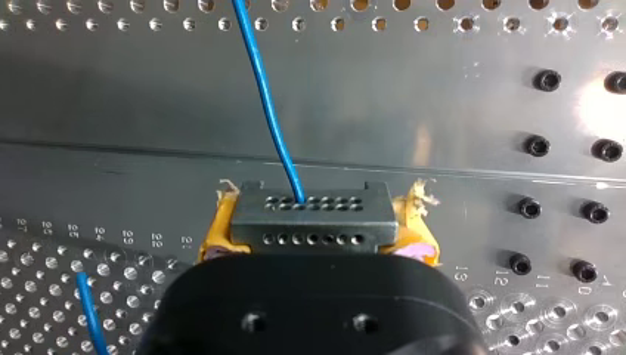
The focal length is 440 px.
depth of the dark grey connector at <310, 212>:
11 centimetres
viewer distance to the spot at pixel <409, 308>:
7 centimetres
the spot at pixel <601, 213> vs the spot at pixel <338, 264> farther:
the spot at pixel <601, 213>
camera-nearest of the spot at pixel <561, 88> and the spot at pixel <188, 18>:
the spot at pixel <561, 88>
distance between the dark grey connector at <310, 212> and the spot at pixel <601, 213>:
17 centimetres
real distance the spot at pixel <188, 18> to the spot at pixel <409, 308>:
21 centimetres
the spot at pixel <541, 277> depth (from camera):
23 centimetres
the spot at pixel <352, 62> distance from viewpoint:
22 centimetres
